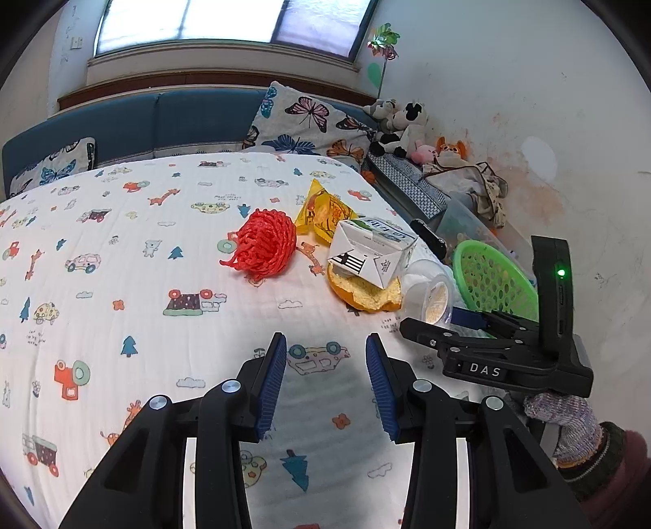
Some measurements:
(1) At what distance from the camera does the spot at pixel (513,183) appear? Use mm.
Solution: 790 millimeters
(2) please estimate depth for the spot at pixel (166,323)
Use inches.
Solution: 6.9 inches
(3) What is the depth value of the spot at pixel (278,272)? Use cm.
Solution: 23.3 centimeters
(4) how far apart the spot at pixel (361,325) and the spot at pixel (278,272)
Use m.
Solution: 0.093 meters
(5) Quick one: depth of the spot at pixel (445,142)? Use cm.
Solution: 102.0 centimeters
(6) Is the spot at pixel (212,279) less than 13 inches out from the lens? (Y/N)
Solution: Y
